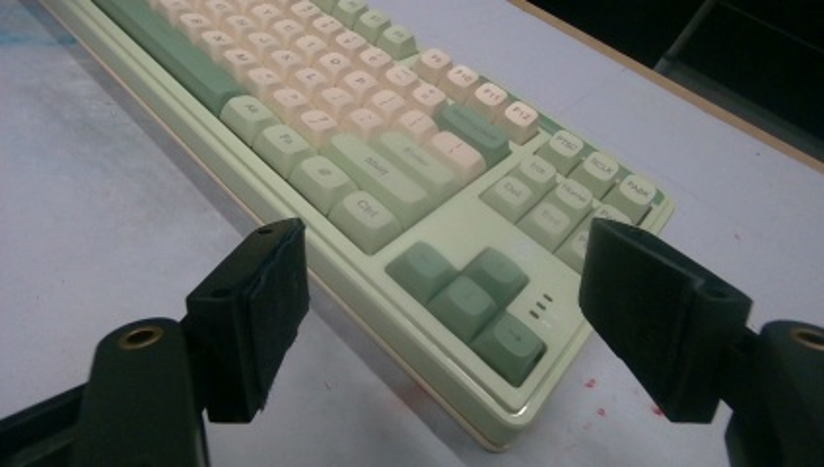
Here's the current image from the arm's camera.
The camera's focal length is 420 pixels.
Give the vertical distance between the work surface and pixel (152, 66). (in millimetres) 21
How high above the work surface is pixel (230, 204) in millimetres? 0
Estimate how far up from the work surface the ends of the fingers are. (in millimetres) 56
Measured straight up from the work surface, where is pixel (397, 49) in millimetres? 34
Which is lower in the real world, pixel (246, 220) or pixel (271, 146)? pixel (246, 220)
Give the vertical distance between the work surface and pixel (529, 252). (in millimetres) 26
